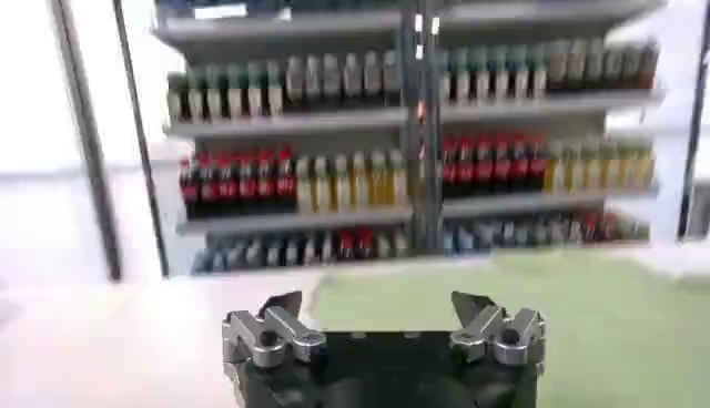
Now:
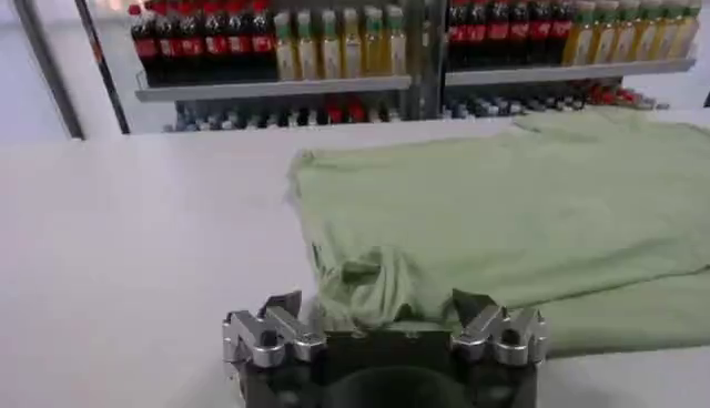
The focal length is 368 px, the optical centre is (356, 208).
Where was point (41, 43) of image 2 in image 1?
[99, 185]
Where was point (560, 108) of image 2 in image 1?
[550, 229]
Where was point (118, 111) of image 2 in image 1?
[159, 244]
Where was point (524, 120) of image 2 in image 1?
[502, 257]
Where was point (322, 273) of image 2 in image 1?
hidden
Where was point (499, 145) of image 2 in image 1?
[480, 282]
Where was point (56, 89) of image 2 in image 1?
[102, 221]
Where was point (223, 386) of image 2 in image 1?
out of view
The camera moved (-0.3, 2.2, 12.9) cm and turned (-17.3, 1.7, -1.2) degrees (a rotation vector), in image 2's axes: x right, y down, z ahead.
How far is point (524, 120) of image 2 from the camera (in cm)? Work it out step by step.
Match in image 1: (502, 257)
Lens distortion: small
With the camera's turn undone = (502, 257) rotated by (17.3, -1.7, 1.2) degrees = (490, 148)
Parallax in x = 490 - 524 = -34 px
Pixels from centre = 490 - 356 = 134 px
Depth = (focal length · move right - pixels from centre · move ahead) / parallax = (368 · (-0.3) - 134 · 12.9) / (-34) = (-110.4 - 1728.6) / (-34) = -1839 / (-34) = 54.1 cm
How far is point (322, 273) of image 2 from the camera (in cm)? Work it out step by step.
Match in image 1: hidden, so can't triangulate
Depth by eye ≈ 25.8 cm
